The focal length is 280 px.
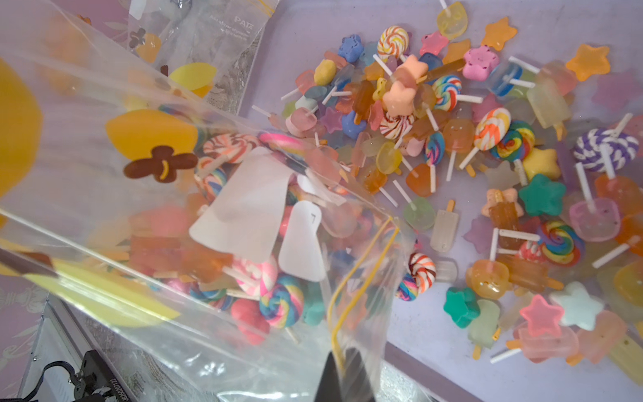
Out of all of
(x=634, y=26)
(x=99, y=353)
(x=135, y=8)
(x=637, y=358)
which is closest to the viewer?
(x=637, y=358)

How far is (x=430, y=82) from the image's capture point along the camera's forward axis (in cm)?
20.1

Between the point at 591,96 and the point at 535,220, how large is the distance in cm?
7.8

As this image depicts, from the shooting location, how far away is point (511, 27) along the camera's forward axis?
18.8 cm

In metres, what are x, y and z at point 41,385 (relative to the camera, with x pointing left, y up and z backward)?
(0.475, -0.295, -0.504)

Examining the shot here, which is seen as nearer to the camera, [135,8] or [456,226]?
[456,226]

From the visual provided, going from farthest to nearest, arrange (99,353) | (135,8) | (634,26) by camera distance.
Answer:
(99,353), (135,8), (634,26)

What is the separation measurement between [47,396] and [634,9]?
2.715ft

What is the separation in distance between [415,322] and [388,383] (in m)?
0.05

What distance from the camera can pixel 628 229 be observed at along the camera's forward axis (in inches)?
5.39

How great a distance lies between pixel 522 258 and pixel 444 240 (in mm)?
48

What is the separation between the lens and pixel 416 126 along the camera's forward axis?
7.70 inches

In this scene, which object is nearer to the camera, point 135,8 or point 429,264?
point 429,264

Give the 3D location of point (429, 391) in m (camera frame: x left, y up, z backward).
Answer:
(-0.072, -0.118, -0.177)

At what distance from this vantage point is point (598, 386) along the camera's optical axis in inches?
5.58

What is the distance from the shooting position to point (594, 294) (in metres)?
0.14

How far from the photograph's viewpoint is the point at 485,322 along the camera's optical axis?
172mm

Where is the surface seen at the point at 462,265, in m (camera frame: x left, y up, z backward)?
(-0.098, -0.042, -0.186)

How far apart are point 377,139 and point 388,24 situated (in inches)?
4.04

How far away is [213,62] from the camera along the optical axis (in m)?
0.32

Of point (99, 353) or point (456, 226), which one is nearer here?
point (456, 226)

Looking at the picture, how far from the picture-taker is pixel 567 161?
154 mm

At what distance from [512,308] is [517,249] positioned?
0.03 m
